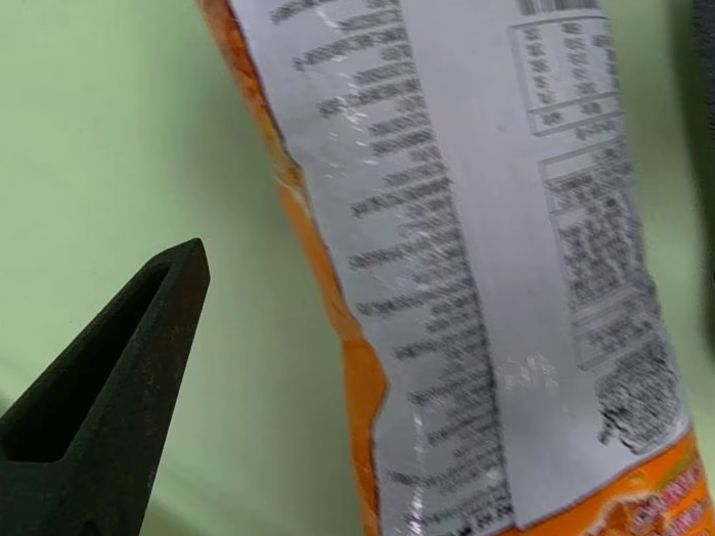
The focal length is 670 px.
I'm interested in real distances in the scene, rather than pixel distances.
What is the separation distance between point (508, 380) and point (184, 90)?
0.370 feet

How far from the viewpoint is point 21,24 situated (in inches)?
7.06

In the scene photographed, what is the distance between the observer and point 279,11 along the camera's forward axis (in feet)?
0.39

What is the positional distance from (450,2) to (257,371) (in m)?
0.11

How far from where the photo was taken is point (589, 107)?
0.406 feet

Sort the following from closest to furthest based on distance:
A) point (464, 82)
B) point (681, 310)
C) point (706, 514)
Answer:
point (464, 82) → point (706, 514) → point (681, 310)

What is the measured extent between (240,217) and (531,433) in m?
0.10

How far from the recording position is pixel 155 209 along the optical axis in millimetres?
184

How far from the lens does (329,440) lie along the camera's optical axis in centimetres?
18.9

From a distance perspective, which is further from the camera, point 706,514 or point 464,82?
point 706,514

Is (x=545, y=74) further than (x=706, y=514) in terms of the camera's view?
No

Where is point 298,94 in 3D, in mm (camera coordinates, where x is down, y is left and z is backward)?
(-31, 10, -120)

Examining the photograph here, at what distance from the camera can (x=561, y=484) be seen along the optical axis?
136mm

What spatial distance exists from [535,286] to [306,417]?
0.09 metres

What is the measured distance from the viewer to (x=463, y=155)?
0.393 feet

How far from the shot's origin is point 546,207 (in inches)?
4.89

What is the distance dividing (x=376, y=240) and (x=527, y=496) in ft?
0.21

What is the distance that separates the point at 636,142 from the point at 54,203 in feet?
0.51

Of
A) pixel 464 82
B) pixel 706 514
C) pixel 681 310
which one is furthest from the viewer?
pixel 681 310

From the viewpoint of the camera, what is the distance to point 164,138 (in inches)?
7.11

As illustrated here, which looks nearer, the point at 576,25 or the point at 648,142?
the point at 576,25

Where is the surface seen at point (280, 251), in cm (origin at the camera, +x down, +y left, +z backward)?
(-0.4, 2.0, -18.2)

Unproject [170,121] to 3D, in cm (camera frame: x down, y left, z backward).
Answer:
(-3.9, 4.9, -18.0)
